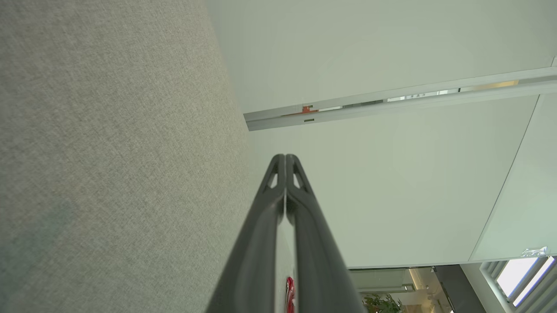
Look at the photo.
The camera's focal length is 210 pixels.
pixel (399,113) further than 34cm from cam yes
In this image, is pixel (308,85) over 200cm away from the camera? no
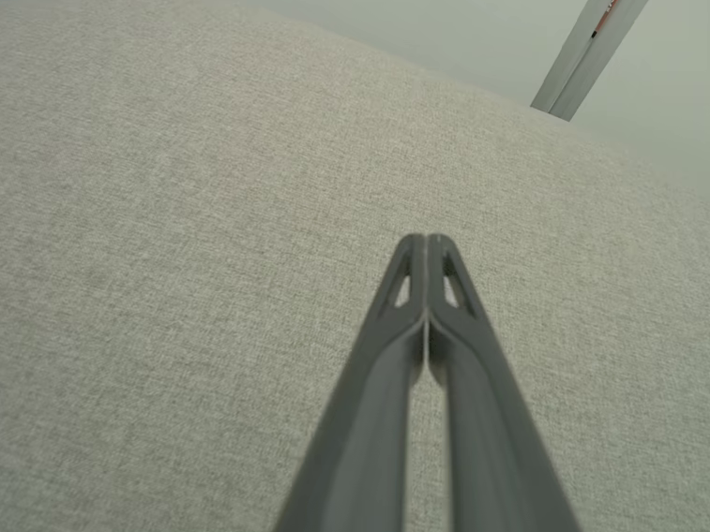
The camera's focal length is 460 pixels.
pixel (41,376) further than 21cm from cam no
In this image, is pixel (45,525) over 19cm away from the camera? no
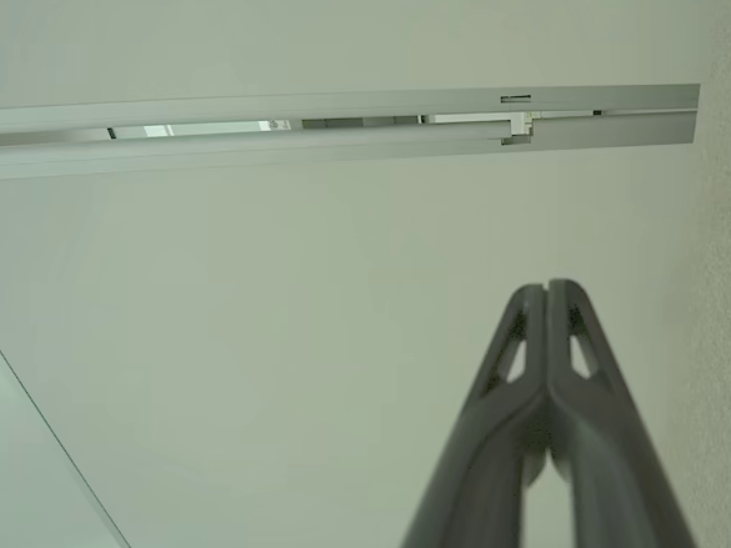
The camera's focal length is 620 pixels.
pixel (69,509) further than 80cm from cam yes
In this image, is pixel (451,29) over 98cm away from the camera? no
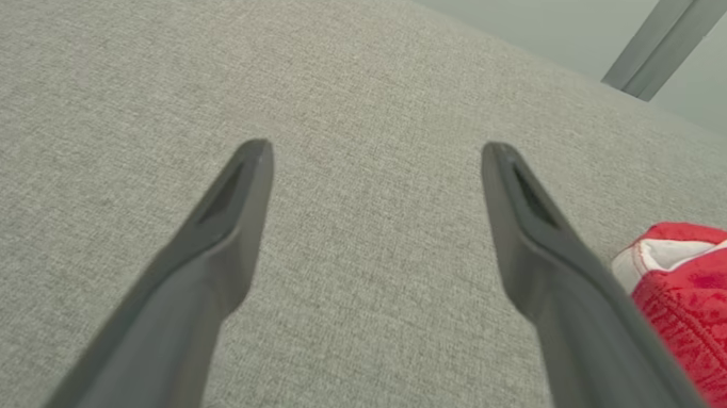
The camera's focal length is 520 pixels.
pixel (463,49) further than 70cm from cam no
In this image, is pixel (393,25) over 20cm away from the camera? yes
